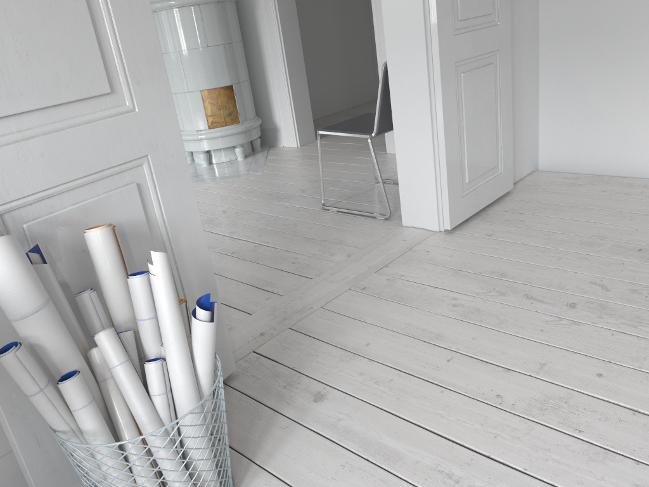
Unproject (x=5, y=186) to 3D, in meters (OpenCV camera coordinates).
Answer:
(-0.67, -0.12, 1.17)

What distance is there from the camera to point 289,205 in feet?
11.4

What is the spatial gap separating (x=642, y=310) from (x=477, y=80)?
1297mm

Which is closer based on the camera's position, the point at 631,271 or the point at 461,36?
the point at 631,271

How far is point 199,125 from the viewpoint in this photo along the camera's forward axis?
15.2 ft

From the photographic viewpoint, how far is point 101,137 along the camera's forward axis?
134 cm

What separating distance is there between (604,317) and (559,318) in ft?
0.45

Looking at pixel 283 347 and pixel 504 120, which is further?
pixel 504 120

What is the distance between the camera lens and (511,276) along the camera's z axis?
2202mm

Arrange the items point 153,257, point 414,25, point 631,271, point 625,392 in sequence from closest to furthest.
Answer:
point 153,257 < point 625,392 < point 631,271 < point 414,25

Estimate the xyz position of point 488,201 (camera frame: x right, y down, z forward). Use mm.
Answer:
(851, -208, 2908)

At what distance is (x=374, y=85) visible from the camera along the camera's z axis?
272 inches

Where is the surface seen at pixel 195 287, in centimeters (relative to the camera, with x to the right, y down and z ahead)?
(-38, 13, 164)

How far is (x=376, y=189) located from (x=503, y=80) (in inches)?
40.1

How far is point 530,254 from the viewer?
236 centimetres

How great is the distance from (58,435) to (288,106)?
4094 mm

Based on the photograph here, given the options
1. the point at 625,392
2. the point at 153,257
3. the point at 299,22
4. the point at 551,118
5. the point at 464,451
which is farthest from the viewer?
the point at 299,22

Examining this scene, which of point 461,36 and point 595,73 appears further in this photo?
point 595,73

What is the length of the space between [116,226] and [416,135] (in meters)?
1.60

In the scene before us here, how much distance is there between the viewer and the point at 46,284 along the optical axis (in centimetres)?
121

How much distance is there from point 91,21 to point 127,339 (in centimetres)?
73

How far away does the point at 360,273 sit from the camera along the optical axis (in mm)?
2417

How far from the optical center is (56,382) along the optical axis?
1.17m
